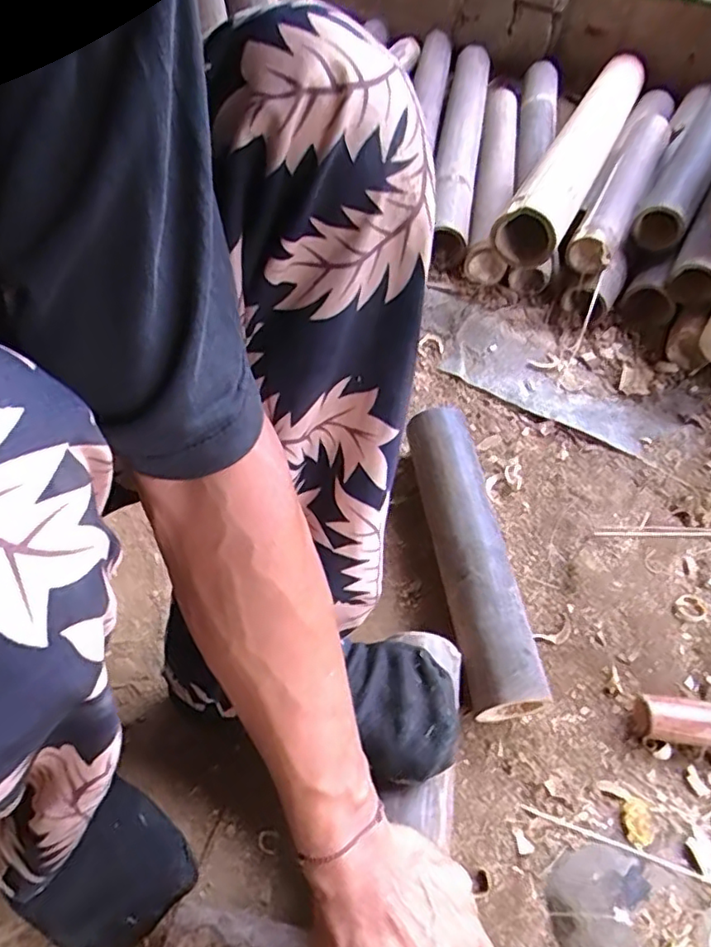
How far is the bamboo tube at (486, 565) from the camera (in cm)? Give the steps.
Edge pixels: (428, 409), (516, 717)
Real size ≈ 30.2 cm
Apparent size = √((516 - 428)² + (717 - 409)²) = 320 px
Focal length ≈ 610 px
Depth = focal length · real size / apparent size = 610 · 30.2 / 320 = 57.6 cm
